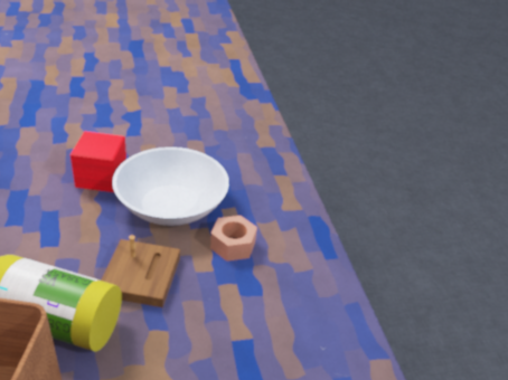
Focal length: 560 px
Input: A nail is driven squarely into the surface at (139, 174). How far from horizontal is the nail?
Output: Approximately 37°.
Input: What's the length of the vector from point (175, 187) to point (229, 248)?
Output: Approximately 12 centimeters.
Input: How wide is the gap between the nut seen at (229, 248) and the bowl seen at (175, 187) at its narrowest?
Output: Approximately 1 centimeter.
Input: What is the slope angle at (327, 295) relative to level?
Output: Approximately 0°.
